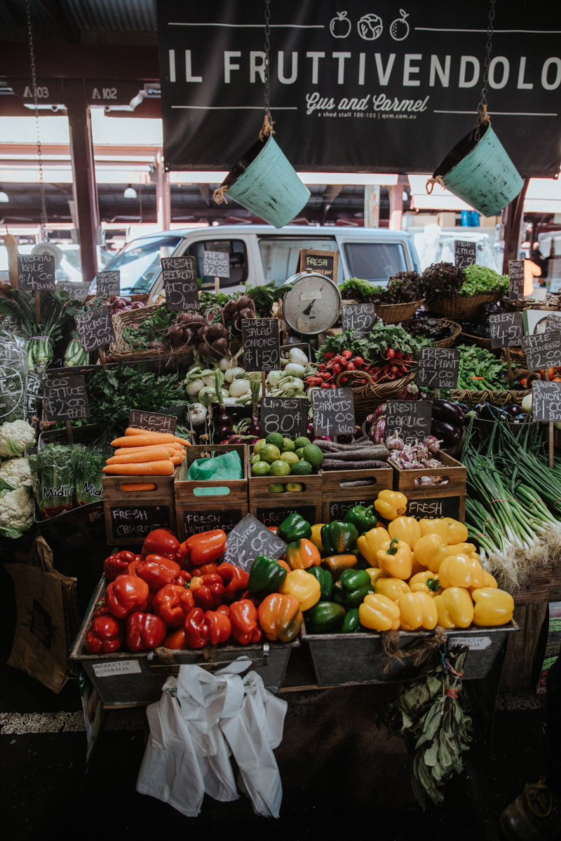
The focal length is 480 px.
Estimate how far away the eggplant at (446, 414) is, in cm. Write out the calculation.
Edge pixels: (432, 408), (465, 418)
Physical size: about 18.9 cm
Size in pixels = sqrt((465 - 432)^2 + (418 - 408)^2) = 34 px
Distance from the camera = focal length * physical size / size in pixels = 480 * 18.9 / 34 = 266.8 cm
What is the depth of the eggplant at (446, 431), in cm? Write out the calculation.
Edge pixels: (430, 432), (462, 432)
Physical size: about 16.7 cm
Size in pixels = 462 - 430 = 32 px
Distance from the camera = focal length * physical size / size in pixels = 480 * 16.7 / 32 = 250.5 cm
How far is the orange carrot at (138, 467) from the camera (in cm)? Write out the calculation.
Edge pixels: (102, 470), (174, 467)
Physical size: about 31.3 cm
Size in pixels = sqrt((174 - 102)^2 + (470 - 467)^2) = 72 px
Distance from the camera = focal length * physical size / size in pixels = 480 * 31.3 / 72 = 208.7 cm
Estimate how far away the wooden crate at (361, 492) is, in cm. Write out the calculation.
Edge pixels: (322, 488), (393, 488)
Physical size: about 31.9 cm
Size in pixels = 393 - 322 = 71 px
Distance from the camera = focal length * physical size / size in pixels = 480 * 31.9 / 71 = 215.7 cm
